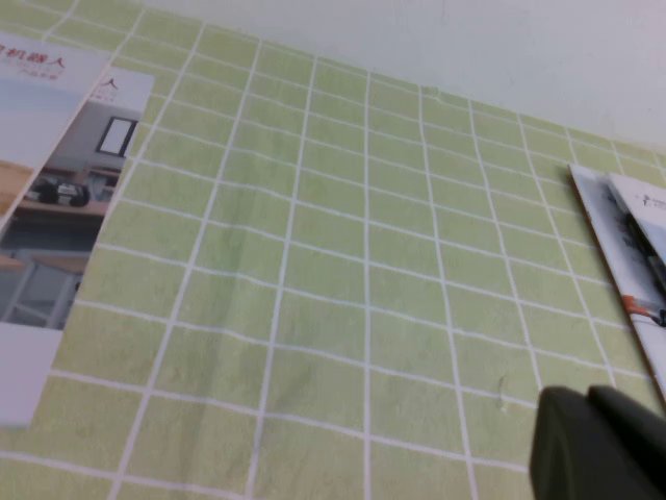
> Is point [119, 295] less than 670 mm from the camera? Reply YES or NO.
YES
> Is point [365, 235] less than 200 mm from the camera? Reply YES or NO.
NO
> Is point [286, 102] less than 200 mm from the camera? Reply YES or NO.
NO
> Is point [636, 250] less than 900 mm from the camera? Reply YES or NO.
YES
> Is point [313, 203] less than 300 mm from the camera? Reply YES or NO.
NO
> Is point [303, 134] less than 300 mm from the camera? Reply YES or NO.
NO
